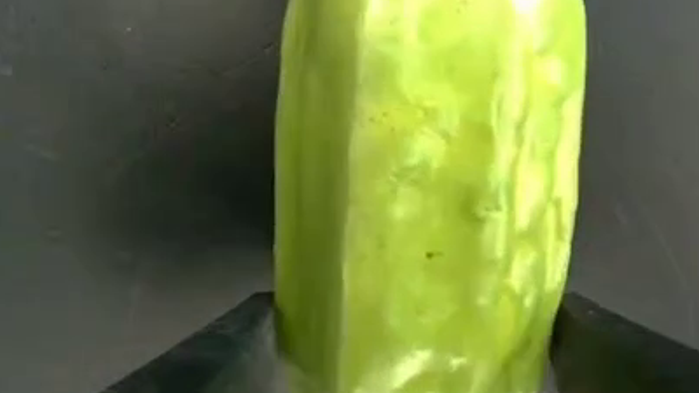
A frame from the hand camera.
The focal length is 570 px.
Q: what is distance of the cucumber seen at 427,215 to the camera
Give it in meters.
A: 0.089m
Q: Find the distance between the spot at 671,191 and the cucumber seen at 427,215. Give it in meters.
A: 0.083m
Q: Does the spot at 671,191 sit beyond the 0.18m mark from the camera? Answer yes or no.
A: no
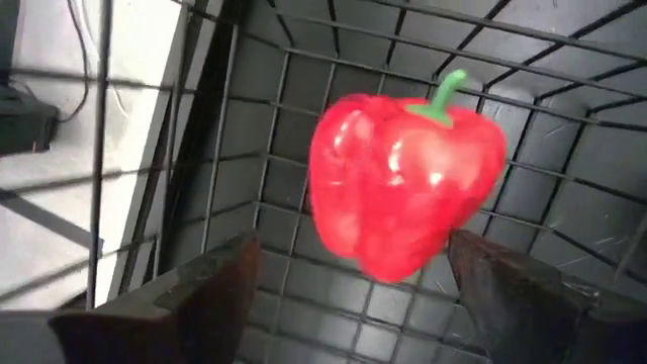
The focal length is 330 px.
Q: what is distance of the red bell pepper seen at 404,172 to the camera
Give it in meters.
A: 0.099m
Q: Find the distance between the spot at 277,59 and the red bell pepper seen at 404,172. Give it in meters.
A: 0.105m
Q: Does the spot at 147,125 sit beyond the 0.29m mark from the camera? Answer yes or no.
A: no
